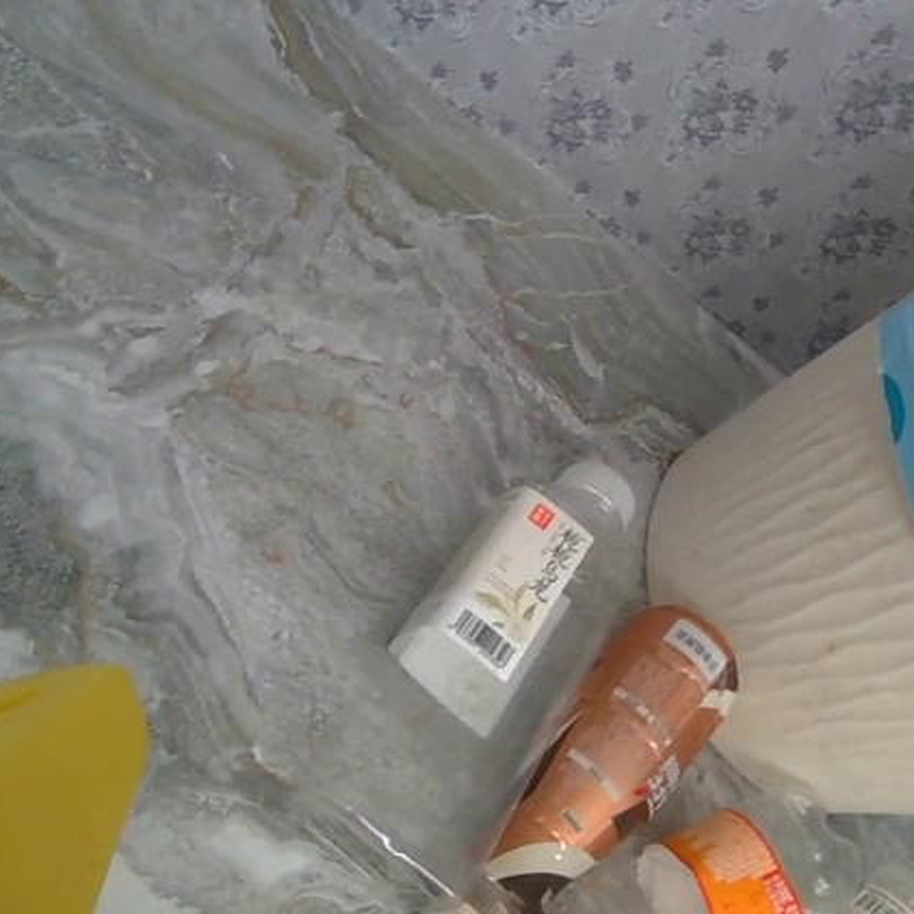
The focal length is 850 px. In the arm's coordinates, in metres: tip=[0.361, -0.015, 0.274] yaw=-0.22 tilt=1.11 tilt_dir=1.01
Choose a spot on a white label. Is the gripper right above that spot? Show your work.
White label: at (687, 637)
Going straight down, the gripper lands at: (126, 853)
Gap right in the picture ≈ 0.192 m
Gap up in the picture ≈ 0.088 m
Picture right, in the arm's axes = (cos(yaw), sin(yaw)) = (cos(-0.22), sin(-0.22)) = (0.976, -0.218)
Picture up, in the arm's axes = (-sin(yaw), cos(yaw)) = (0.218, 0.976)
Move = gap right × picture right + gap up × picture up = 0.192 × (0.976, -0.218) + 0.088 × (0.218, 0.976) = (0.207, 0.044) m
Target = tip + move = (0.361, -0.015) + (0.207, 0.044) = (0.568, 0.029) m
Distance to move = √(0.207² + 0.044²) = 0.212 m
Lined up (within 0.02 m)? 0.212 ≥ 0.02, so no
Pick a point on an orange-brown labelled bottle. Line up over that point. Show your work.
Orange-brown labelled bottle: at (659, 687)
Going straight down, the gripper lands at: (126, 853)
Gap right in the picture ≈ 0.178 m
Gap up in the picture ≈ 0.065 m
Picture right, in the arm's axes = (cos(yaw), sin(yaw)) = (cos(-0.22), sin(-0.22)) = (0.976, -0.218)
Picture up, in the arm's axes = (-sin(yaw), cos(yaw)) = (0.218, 0.976)
Move = gap right × picture right + gap up × picture up = 0.178 × (0.976, -0.218) + 0.065 × (0.218, 0.976) = (0.188, 0.025) m
Target = tip + move = (0.361, -0.015) + (0.188, 0.025) = (0.549, 0.010) m
Distance to move = √(0.188² + 0.025²) = 0.190 m
Lined up to begin with (within 0.02 m)? 0.190 ≥ 0.02, so no
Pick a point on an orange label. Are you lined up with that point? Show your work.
Orange label: at (741, 876)
Going straight down, the gripper lands at: (126, 853)
Gap right in the picture ≈ 0.225 m
Gap up in the picture ≈ -0.001 m
Picture right, in the arm's axes = (cos(yaw), sin(yaw)) = (cos(-0.22), sin(-0.22)) = (0.976, -0.218)
Picture up, in the arm's axes = (-sin(yaw), cos(yaw)) = (0.218, 0.976)
Move = gap right × picture right + gap up × picture up = 0.225 × (0.976, -0.218) + (-0.001) × (0.218, 0.976) = (0.219, -0.050) m
Target = tip + move = (0.361, -0.015) + (0.219, -0.050) = (0.580, -0.065) m
Distance to move = √(0.219² + (-0.050)²) = 0.225 m
Lined up (within 0.02 m)? 0.225 ≥ 0.02, so no
